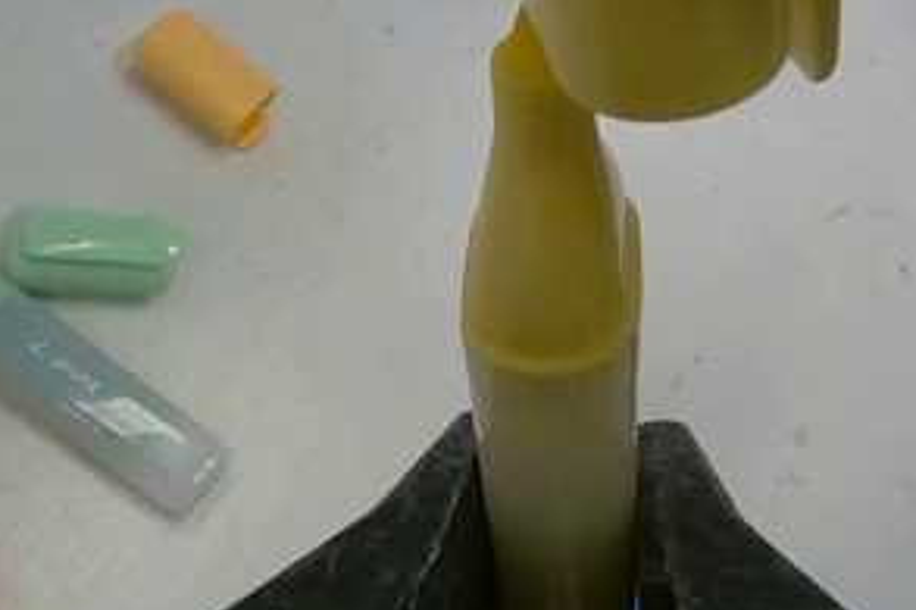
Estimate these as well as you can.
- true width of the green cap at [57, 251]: 2 centimeters
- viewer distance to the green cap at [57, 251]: 33 centimeters
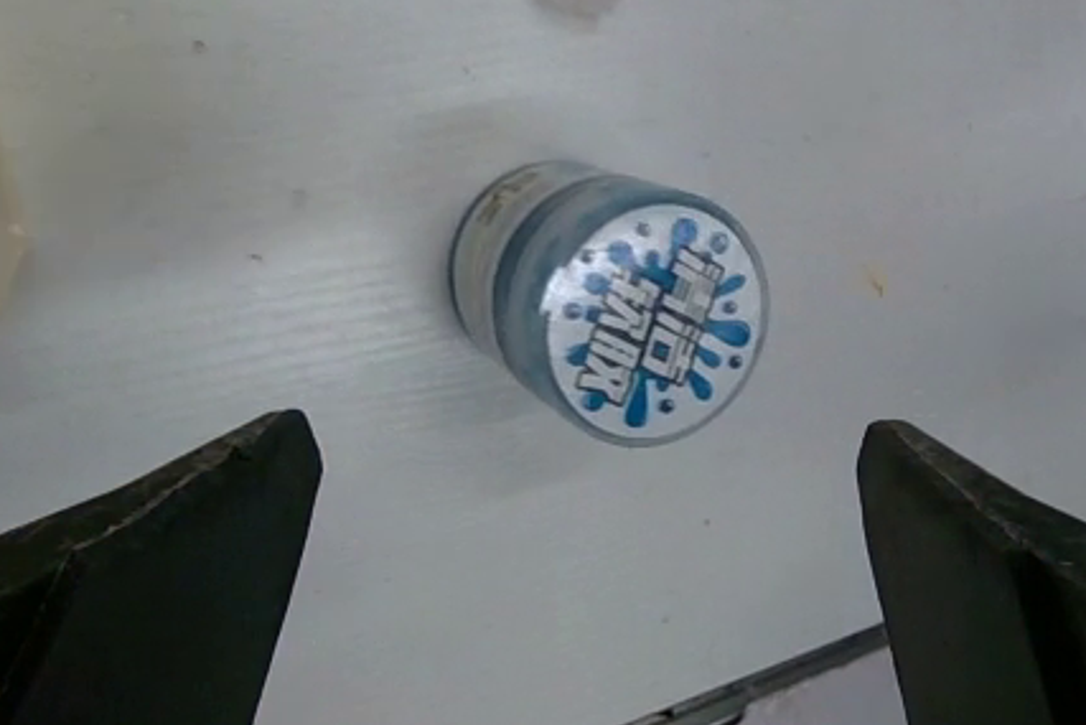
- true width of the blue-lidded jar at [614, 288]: 6 centimeters
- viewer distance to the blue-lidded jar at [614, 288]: 23 centimeters
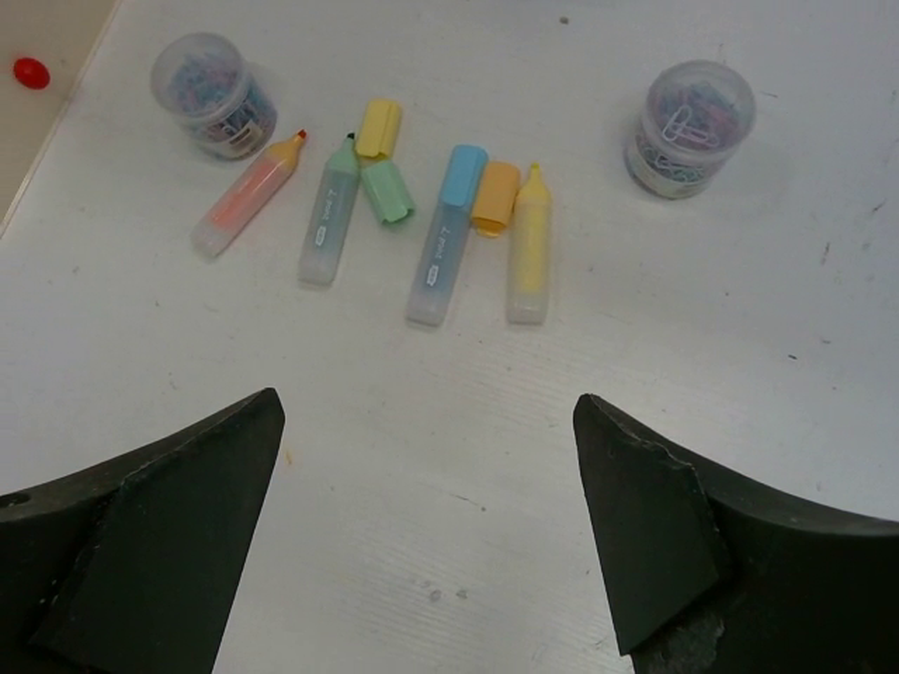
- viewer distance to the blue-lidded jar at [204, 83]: 34 centimeters
